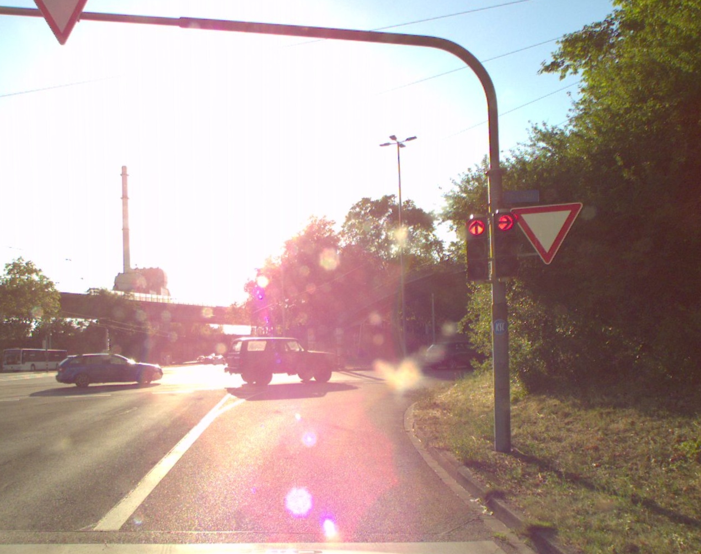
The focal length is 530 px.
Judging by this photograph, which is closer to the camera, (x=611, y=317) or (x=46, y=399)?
(x=611, y=317)

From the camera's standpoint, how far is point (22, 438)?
27.8 ft

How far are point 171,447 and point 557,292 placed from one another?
23.0ft

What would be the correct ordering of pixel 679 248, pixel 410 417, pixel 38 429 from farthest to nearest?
pixel 410 417 > pixel 38 429 > pixel 679 248

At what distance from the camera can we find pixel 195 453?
23.8 ft

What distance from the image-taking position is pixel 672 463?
5.82m

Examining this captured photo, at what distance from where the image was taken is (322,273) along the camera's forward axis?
77.3m

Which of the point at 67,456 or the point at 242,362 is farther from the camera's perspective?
the point at 242,362

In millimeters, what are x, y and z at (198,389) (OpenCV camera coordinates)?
(-5758, 4163, 19148)

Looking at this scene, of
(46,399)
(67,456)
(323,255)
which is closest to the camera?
(67,456)

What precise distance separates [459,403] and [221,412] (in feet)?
17.9

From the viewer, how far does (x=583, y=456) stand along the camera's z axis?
658 cm

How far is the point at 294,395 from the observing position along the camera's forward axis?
16.5 metres

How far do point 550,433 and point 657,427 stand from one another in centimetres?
127

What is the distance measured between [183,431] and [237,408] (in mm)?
3596

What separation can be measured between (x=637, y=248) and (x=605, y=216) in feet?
3.56

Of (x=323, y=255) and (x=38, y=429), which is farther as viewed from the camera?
(x=323, y=255)

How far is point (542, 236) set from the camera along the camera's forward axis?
7.34m

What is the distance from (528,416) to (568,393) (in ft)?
3.56

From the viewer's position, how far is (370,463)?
6.87m

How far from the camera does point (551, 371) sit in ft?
38.8

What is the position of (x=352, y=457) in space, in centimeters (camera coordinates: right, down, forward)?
(0, 249, 727)

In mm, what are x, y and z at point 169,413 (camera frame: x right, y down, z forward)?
(-4335, 3189, 11962)
